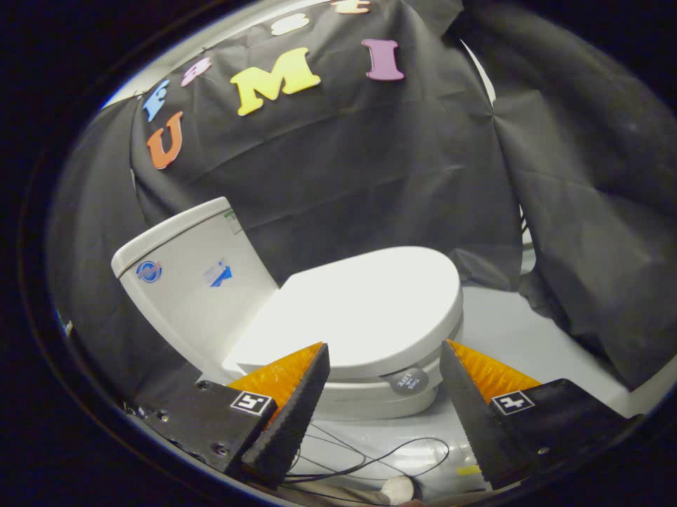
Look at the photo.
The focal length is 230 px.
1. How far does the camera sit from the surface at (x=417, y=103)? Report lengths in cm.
68.9 cm or so.
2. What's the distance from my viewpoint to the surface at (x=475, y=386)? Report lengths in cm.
Around 7.6 cm.
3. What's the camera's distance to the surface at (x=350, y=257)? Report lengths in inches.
The surface at (x=350, y=257) sits about 45.9 in away.
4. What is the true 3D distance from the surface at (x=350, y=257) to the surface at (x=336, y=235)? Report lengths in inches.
Looks like 6.0 in.
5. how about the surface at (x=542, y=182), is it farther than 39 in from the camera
nope
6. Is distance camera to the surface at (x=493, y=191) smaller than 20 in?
nope
